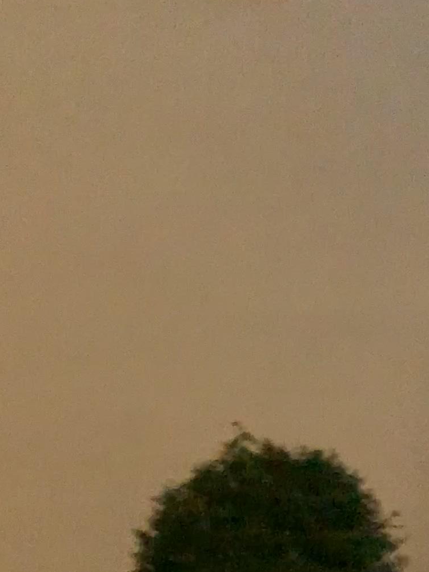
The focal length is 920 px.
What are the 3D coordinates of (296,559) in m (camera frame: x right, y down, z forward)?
(0.25, 0.84, 2.78)

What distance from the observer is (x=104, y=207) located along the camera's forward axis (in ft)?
16.1

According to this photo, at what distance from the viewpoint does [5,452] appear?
4610 millimetres

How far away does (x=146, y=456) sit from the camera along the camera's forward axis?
4.76 meters

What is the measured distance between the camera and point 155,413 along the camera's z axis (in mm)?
4796

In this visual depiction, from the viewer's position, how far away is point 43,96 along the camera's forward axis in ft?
16.1

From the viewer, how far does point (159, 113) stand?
504cm

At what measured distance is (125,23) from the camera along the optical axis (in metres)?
5.07

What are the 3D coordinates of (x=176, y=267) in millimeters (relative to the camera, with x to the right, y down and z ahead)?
(-200, -95, 4935)

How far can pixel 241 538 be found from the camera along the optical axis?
2.84 meters

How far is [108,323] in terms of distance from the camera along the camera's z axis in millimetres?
4816
